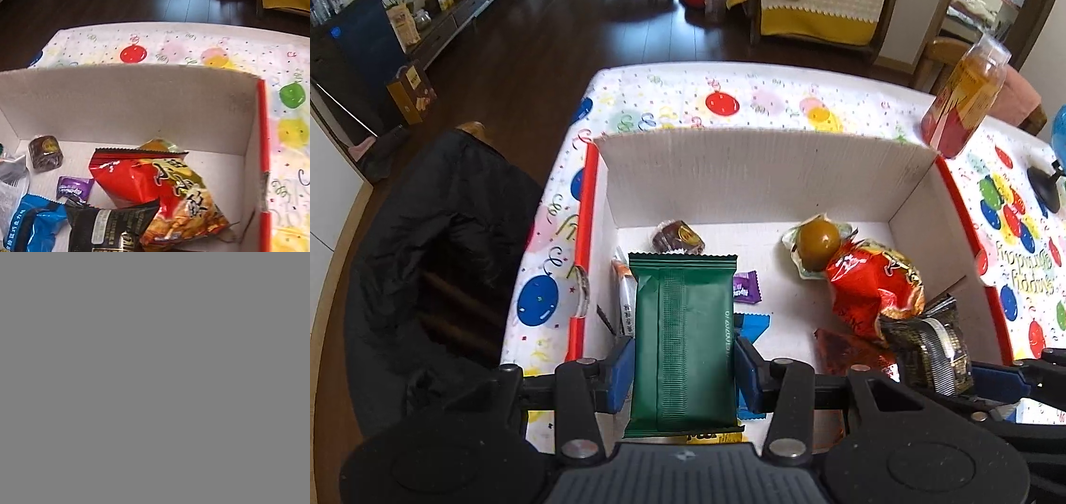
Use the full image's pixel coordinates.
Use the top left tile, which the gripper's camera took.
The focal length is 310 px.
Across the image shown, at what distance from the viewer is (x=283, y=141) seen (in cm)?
33.6

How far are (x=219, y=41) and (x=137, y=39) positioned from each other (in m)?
0.13

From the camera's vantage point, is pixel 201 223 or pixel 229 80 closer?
pixel 201 223

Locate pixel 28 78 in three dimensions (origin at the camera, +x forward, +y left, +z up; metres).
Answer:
(0.295, 0.124, 0.051)

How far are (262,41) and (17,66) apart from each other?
1688mm

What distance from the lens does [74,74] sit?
28.5 centimetres

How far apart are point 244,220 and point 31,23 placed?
2.35m

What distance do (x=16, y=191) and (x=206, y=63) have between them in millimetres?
305

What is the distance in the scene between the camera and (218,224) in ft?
0.77

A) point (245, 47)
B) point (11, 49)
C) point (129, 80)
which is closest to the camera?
point (129, 80)

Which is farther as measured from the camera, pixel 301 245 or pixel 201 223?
pixel 301 245

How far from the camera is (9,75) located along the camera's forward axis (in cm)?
29.4

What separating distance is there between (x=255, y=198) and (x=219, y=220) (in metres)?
0.04

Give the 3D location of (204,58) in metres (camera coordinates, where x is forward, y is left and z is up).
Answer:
(0.444, -0.073, 0.099)

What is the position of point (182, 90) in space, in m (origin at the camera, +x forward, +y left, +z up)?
(0.279, -0.025, 0.032)

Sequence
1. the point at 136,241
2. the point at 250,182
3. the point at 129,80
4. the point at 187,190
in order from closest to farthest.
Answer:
the point at 136,241, the point at 187,190, the point at 250,182, the point at 129,80

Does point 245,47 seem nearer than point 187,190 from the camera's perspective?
No

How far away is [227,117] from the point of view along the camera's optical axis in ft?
0.95

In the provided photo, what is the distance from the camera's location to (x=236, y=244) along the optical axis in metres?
0.26

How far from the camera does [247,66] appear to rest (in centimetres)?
42.6

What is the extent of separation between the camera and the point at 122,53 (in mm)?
472

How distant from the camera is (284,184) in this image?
300 millimetres

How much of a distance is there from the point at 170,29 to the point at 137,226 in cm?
42.1
